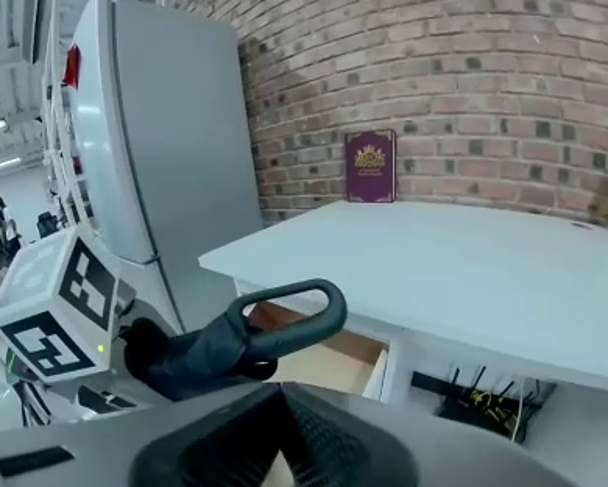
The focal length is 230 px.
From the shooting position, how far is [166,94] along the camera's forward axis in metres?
0.608

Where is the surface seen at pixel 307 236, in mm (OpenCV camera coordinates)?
(8, -14, 475)

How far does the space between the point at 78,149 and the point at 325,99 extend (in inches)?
39.36

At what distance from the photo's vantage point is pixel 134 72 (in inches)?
20.13

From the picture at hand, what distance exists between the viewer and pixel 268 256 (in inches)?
15.37

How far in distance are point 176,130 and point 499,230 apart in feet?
2.953

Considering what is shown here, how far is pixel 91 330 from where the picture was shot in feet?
0.363

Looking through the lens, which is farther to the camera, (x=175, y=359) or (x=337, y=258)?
(x=337, y=258)

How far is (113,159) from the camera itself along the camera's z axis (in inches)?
20.76

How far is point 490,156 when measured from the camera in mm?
569

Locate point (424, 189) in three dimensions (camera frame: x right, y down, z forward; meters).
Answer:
(0.379, -0.173, 0.705)

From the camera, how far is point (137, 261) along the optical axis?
650 mm

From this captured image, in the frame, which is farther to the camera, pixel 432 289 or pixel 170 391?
pixel 432 289

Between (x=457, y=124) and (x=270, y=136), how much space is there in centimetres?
69.2

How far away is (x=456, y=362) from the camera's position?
71.2cm

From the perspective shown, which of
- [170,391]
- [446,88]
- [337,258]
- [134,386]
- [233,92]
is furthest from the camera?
[233,92]

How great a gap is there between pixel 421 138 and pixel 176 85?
77.9 cm

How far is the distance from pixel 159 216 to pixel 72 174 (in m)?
0.608

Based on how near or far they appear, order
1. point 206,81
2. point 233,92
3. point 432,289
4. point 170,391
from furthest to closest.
1. point 233,92
2. point 206,81
3. point 432,289
4. point 170,391

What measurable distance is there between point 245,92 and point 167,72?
409 millimetres

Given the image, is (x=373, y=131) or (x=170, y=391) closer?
(x=170, y=391)

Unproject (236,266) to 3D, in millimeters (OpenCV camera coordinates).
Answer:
(-107, 35, 362)

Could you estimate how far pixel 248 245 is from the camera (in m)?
0.461
